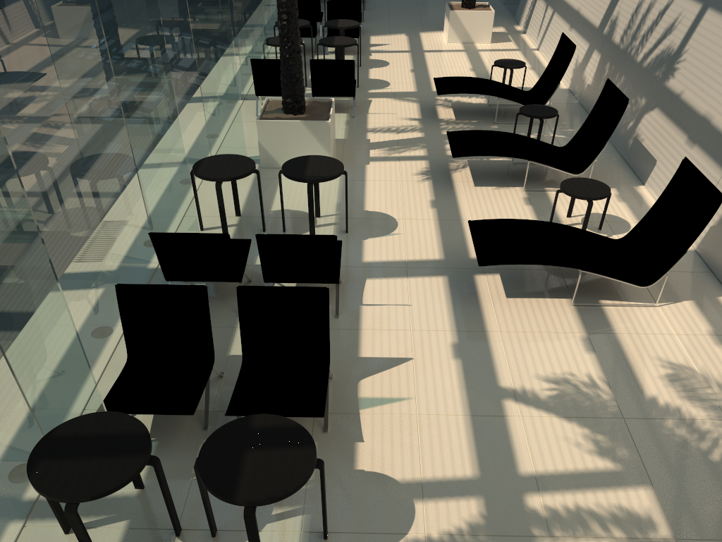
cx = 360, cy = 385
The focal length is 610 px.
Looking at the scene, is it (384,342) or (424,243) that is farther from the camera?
(424,243)

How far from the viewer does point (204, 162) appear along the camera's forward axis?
6771mm

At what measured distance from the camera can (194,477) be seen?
4.41 m

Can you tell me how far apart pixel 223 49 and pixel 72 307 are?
4821 mm

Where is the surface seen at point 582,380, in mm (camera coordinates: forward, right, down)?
(5229, 1886, -40)

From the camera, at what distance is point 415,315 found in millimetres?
5935

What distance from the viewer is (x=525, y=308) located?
6.04 metres

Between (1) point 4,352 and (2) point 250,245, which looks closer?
(1) point 4,352

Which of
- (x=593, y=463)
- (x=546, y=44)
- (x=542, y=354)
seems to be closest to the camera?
(x=593, y=463)

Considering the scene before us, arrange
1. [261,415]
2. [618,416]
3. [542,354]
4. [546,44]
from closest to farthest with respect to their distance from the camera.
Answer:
[261,415] → [618,416] → [542,354] → [546,44]

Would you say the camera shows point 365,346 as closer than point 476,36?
Yes

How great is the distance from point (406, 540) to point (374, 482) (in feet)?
1.72

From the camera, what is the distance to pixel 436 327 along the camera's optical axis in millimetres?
5791

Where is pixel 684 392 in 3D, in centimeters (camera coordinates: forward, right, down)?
(512, 269, 6)

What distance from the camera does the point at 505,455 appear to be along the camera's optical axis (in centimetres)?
458

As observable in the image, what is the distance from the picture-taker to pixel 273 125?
822 cm

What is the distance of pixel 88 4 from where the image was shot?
4891 millimetres

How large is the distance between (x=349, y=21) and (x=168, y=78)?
8.26m

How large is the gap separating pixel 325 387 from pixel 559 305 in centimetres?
276

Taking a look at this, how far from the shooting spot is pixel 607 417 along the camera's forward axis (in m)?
4.90

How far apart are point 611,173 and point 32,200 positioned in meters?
7.37

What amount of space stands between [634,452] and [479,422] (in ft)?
3.82

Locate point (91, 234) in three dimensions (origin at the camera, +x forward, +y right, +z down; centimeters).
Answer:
(501, -220, -123)
